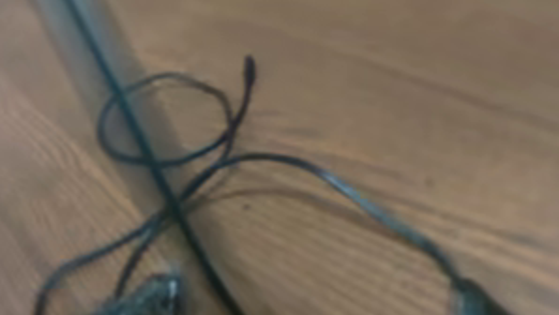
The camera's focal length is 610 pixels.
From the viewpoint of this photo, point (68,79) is 64 cm away.
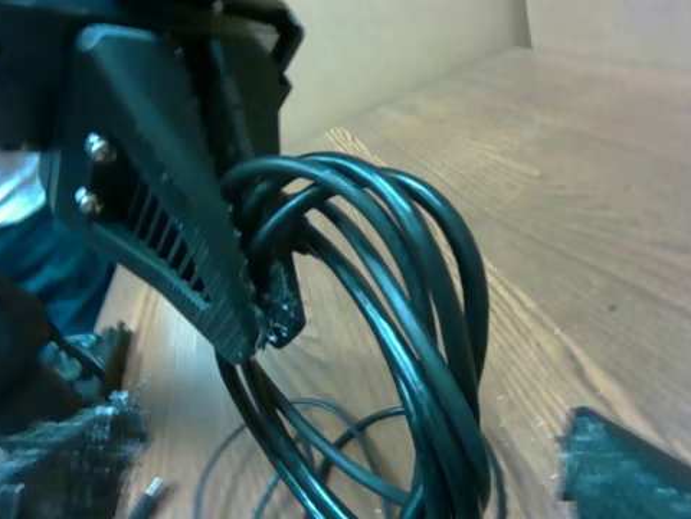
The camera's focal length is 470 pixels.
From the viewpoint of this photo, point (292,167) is 11 cm away.
